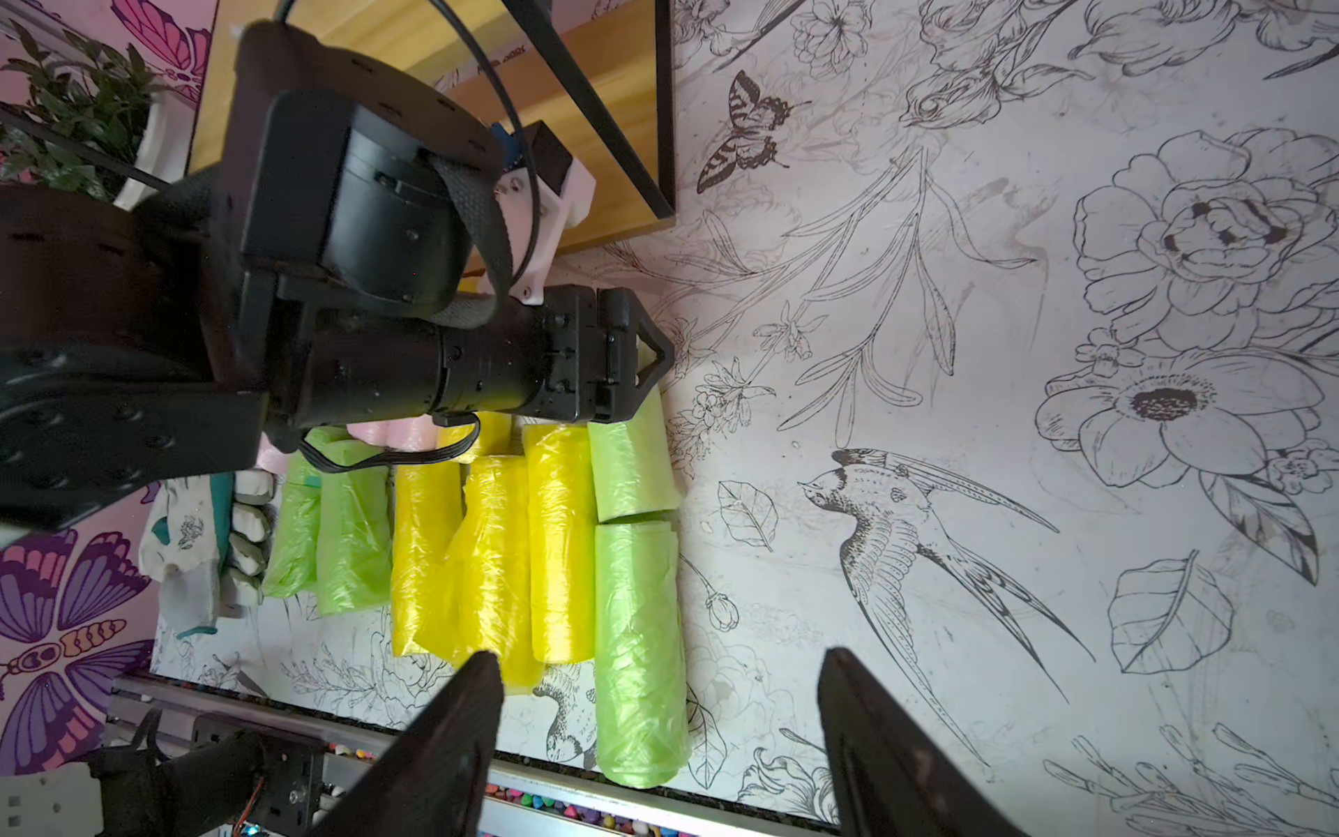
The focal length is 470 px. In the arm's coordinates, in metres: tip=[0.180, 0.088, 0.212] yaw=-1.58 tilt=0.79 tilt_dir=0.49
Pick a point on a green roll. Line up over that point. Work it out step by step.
Green roll: at (639, 635)
Spot straight below the gripper: (813, 574)
Error right in the image ≈ -0.093 m
Error up in the image ≈ -0.032 m
Image right, in the arm's axes = (cos(yaw), sin(yaw)) = (cos(-1.58), sin(-1.58)) = (-0.009, -1.000)
Image up, in the arm's axes = (-sin(yaw), cos(yaw)) = (1.000, -0.009)
Move = error right * image right + error up * image up = -0.093 * (-0.009, -1.000) + (-0.032) * (1.000, -0.009) = (-0.031, 0.093) m
Target = tip + move = (0.180, 0.088) + (-0.031, 0.093) = (0.149, 0.181) m
Distance to move = sqrt((-0.031)^2 + 0.093^2) = 0.098 m
Lined up already (within 0.02 m)? 0.098 >= 0.02, so no
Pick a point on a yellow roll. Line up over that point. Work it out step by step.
Yellow roll: at (555, 443)
Spot straight below the gripper: (813, 574)
Error right in the image ≈ -0.157 m
Error up in the image ≈ 0.076 m
Image right, in the arm's axes = (cos(yaw), sin(yaw)) = (cos(-1.58), sin(-1.58)) = (-0.009, -1.000)
Image up, in the arm's axes = (-sin(yaw), cos(yaw)) = (1.000, -0.009)
Move = error right * image right + error up * image up = -0.157 * (-0.009, -1.000) + 0.076 * (1.000, -0.009) = (0.077, 0.156) m
Target = tip + move = (0.180, 0.088) + (0.077, 0.156) = (0.257, 0.244) m
Distance to move = sqrt(0.077^2 + 0.156^2) = 0.174 m
Lined up already (within 0.02 m)? 0.174 >= 0.02, so no
